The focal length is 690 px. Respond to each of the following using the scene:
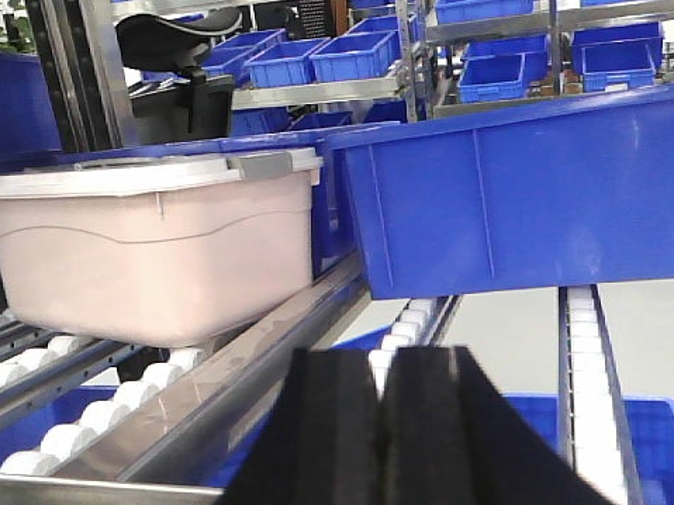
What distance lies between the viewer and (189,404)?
0.43 m

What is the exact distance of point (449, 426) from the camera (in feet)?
0.32

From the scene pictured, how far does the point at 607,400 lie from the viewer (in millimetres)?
430

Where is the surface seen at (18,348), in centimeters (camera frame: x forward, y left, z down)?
(71.3, 30.7, 9.2)

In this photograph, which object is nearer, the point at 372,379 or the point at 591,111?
the point at 372,379

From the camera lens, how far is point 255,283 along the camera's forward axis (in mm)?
617

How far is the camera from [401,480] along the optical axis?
0.284 ft

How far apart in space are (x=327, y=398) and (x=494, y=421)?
0.079ft

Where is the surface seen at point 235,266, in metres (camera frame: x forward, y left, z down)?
(0.598, 0.085, 0.011)

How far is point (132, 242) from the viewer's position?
56.8cm

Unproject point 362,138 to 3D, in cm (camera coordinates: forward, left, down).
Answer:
(64.7, -2.4, -10.6)

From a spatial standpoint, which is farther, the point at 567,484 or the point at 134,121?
the point at 134,121

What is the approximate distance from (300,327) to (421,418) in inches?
18.62

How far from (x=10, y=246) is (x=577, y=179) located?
0.53m

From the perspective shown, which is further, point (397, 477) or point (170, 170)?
point (170, 170)

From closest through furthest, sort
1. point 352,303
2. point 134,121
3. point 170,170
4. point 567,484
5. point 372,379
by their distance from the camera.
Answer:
point 567,484, point 372,379, point 170,170, point 352,303, point 134,121

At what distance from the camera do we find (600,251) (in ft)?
2.04

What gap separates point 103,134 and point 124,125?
37 millimetres

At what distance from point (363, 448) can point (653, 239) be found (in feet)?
1.90

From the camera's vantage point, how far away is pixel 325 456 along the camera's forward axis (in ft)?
0.30

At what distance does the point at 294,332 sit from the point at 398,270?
6.35 inches

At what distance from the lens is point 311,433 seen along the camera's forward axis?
9.5 centimetres

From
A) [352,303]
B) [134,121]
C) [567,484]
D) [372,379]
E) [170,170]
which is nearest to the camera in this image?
[567,484]
